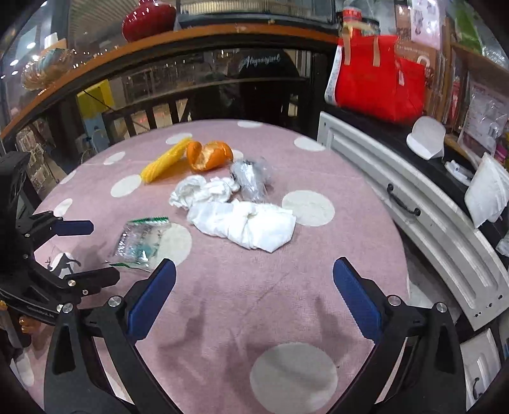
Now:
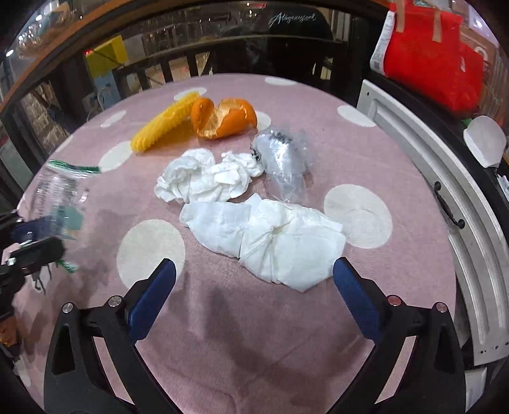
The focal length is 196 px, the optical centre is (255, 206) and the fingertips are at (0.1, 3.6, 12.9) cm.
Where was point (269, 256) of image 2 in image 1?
[247, 231]
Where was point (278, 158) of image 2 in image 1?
[247, 174]
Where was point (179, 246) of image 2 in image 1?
[187, 236]
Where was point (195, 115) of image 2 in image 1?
[191, 153]
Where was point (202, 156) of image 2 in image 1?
[199, 179]
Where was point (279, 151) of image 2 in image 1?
[247, 170]
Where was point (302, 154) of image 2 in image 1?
[263, 172]
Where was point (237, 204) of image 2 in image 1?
[224, 203]
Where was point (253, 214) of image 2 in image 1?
[234, 208]
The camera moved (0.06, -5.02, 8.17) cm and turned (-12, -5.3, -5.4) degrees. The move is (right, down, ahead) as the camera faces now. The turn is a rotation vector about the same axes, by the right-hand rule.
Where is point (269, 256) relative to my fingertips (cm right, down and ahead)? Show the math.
In image 1: (247, 231)
Lens distortion: small
Corrected for the turn = (247, 231) rotated by (12, 5.3, 5.4) degrees = (265, 190)
Shift in y = 190 − 256 = -66 px
Pixels from centre = 190 − 206 = -16 px
Depth = (focal length × move down − pixels from centre × move ahead) ÷ shift = (196 × (-5.02) − (-16) × 8.17) ÷ (-66) = (-983.92 − (-130.72)) ÷ (-66) = -853.2 ÷ (-66) = 12.9 cm
Right of the camera = (x − centre x) × depth ÷ focal length = (269 − 255) × 12.9 ÷ 196 = 0.9 cm
Down from the camera = (y − centre y) × depth ÷ focal length = (256 − 206) × 12.9 ÷ 196 = 3.3 cm
From the fingertips = (right, down, depth) − fingertips = (0.9, 3.3, 12.9) − (0.1, 3.6, 12.9) = (0.8, -0.3, 0.0) cm
Would closing now pinch that exact spot? yes
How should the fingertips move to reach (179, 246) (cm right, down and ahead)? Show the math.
In image 1: (187, 236)
Lens distortion: small
Corrected for the turn = (187, 236) rotated by (12, 5.3, 5.4) degrees = (207, 189)
Shift in y = 189 − 246 = -57 px
Pixels from centre = 189 − 206 = -17 px
Depth = (focal length × move down − pixels from centre × move ahead) ÷ shift = (196 × (-5.02) − (-17) × 8.17) ÷ (-57) = (-983.92 − (-138.89)) ÷ (-57) = -845.03 ÷ (-57) = 14.8 cm
Right of the camera ≈ -6.1 cm
Down from the camera ≈ 3.2 cm
From the fingertips = (right, down, depth) − fingertips = (-6.1, 3.2, 14.8) − (0.1, 3.6, 12.9) = (-6.2, -0.4, 1.9) cm
Would closing now pinch that exact spot? no
